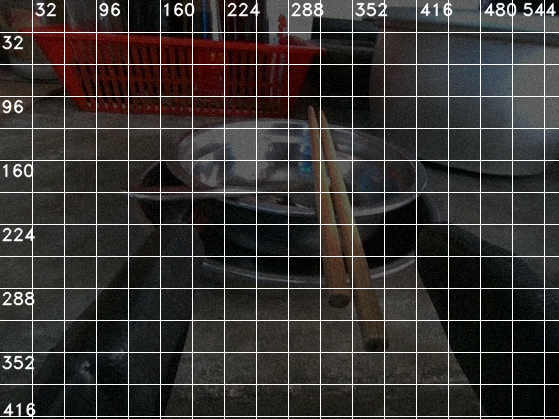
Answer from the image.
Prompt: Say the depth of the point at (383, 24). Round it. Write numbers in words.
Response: Thirty centimetres

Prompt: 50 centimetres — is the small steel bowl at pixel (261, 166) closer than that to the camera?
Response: Yes

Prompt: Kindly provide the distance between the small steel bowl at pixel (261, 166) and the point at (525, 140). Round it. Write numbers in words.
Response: Twenty-two centimetres

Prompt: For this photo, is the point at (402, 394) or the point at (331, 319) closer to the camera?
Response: The point at (402, 394)

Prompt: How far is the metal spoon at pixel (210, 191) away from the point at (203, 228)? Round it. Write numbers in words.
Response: Four centimetres

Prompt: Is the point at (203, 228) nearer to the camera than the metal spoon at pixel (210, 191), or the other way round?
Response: The metal spoon at pixel (210, 191)

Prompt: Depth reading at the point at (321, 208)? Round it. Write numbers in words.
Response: Thirteen centimetres

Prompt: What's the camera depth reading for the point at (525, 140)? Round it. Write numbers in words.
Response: Twenty-nine centimetres

